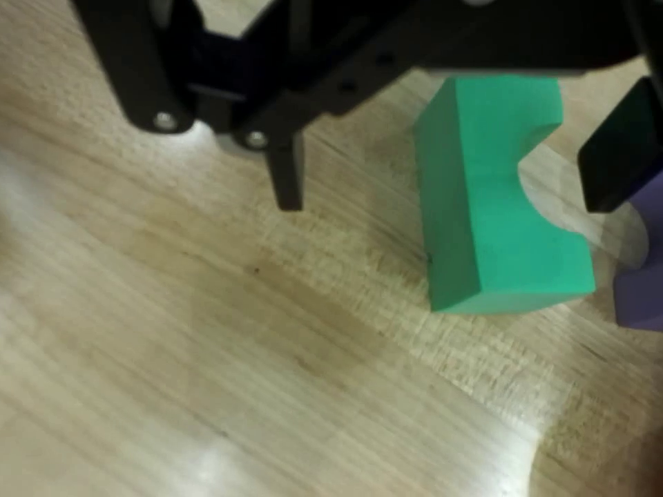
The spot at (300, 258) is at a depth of 21 cm.
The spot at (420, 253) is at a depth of 22 cm.
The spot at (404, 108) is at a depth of 23 cm.
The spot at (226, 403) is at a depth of 20 cm.
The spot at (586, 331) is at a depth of 22 cm.
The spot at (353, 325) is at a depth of 21 cm.
